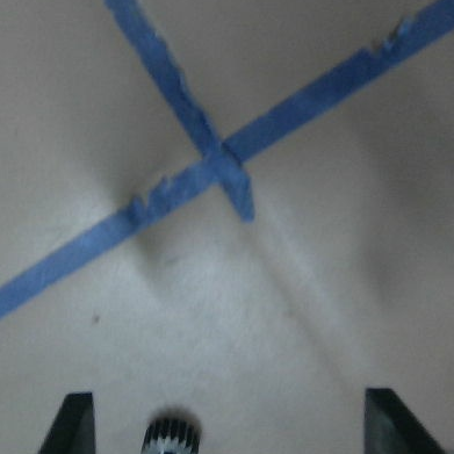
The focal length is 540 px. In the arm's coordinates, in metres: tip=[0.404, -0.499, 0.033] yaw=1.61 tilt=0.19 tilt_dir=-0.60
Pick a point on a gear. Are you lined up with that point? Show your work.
Gear: at (170, 446)
Where the gripper would land: (232, 351)
Gap right in the image ≈ -0.022 m
Gap up in the image ≈ -0.037 m
Image right, in the arm's axes = (cos(yaw), sin(yaw)) = (cos(1.61), sin(1.61)) = (-0.039, 0.999)
Image up, in the arm's axes = (-sin(yaw), cos(yaw)) = (-0.999, -0.039)
Move = gap right * image right + gap up * image up = -0.022 * (-0.039, 0.999) + (-0.037) * (-0.999, -0.039) = (0.038, -0.021) m
New position = tip + move = (0.404, -0.499) + (0.038, -0.021) = (0.442, -0.520) m
Length of the move = sqrt(0.038^2 + (-0.021)^2) = 0.043 m
Lined up (within 0.02 m)? 0.043 >= 0.02, so no
